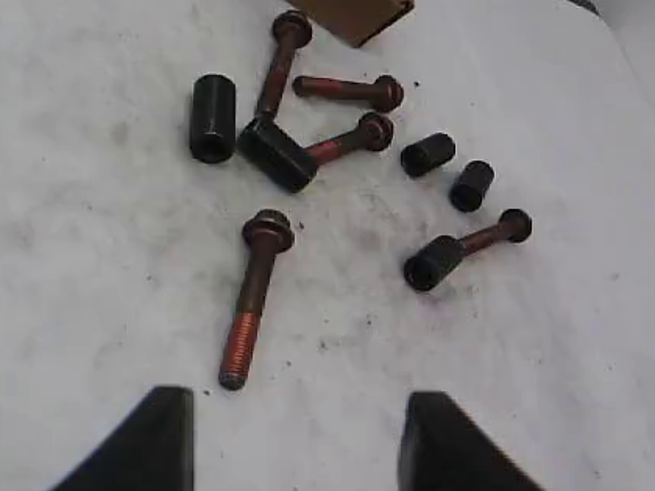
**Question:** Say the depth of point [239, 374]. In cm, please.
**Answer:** 25.2 centimeters

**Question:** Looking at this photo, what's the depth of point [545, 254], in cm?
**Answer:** 48.1 centimeters

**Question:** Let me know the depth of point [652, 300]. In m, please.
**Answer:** 0.563 meters

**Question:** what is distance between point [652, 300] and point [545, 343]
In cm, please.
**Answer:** 18.3 centimeters

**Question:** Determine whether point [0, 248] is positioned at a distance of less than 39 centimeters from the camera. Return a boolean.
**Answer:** true

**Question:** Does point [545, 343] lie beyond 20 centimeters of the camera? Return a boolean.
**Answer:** true

